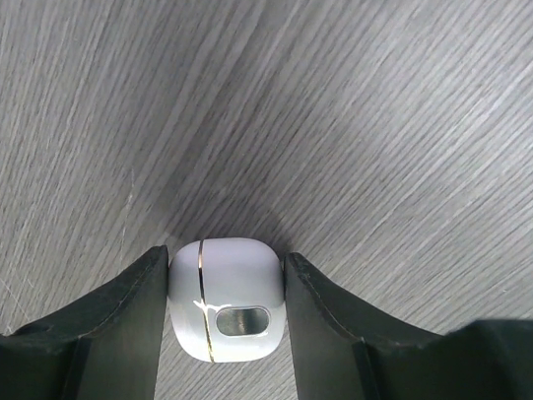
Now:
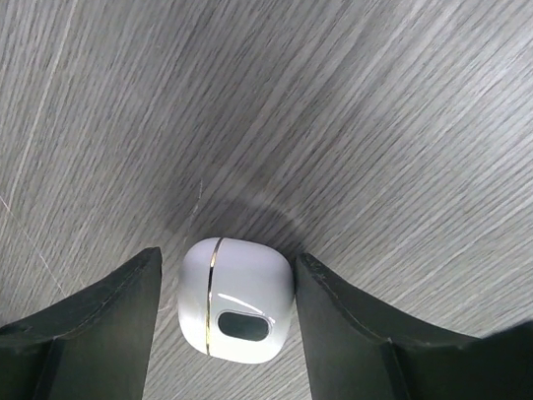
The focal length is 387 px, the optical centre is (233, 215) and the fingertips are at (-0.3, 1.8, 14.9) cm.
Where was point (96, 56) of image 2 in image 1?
[18, 52]
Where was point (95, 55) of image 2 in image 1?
[17, 51]
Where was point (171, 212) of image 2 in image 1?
[109, 201]
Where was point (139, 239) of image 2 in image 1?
[80, 233]
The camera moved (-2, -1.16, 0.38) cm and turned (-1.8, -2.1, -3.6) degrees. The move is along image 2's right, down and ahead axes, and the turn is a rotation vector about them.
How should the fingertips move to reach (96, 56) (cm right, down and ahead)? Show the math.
Same point in image 1: (18, 52)
Lens distortion: small
Without the rotation = (18, 52) rotated by (1.8, 2.1, 3.6) degrees = (44, 28)
Parallax in x = 44 - 96 = -52 px
Pixels from centre = 44 - 233 = -189 px
Depth = (focal length * move right - pixels from centre * move ahead) / parallax = (387 * (-2) - (-189) * 0.38) / (-52) = (-774 - (-71.82)) / (-52) = -702.18 / (-52) = 13.5 cm
Right of the camera = (x - centre x) * depth / focal length = (96 - 233) * 13.5 / 387 = -4.8 cm
Down from the camera = (y - centre y) * depth / focal length = (56 - 215) * 13.5 / 387 = -5.5 cm
From the fingertips = (right, down, depth) - fingertips = (-4.8, -5.5, 13.5) - (-0.3, 1.8, 14.9) = (-4.5, -7.3, -1.4) cm
Would the fingertips close on that exact spot? no
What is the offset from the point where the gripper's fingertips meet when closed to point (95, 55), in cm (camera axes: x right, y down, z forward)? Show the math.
Same point in image 1: (17, 51)
Lens distortion: small
Without the rotation = (17, 51) rotated by (1.8, 2.1, 3.6) degrees = (43, 27)
Parallax in x = 43 - 95 = -52 px
Pixels from centre = 43 - 233 = -190 px
Depth = (focal length * move right - pixels from centre * move ahead) / parallax = (387 * (-2) - (-190) * 0.38) / (-52) = (-774 - (-72.2)) / (-52) = -701.8 / (-52) = 13.5 cm
Right of the camera = (x - centre x) * depth / focal length = (95 - 233) * 13.5 / 387 = -4.8 cm
Down from the camera = (y - centre y) * depth / focal length = (55 - 215) * 13.5 / 387 = -5.6 cm
From the fingertips = (right, down, depth) - fingertips = (-4.8, -5.6, 13.5) - (-0.3, 1.8, 14.9) = (-4.5, -7.4, -1.4) cm
Would the fingertips close on that exact spot? no
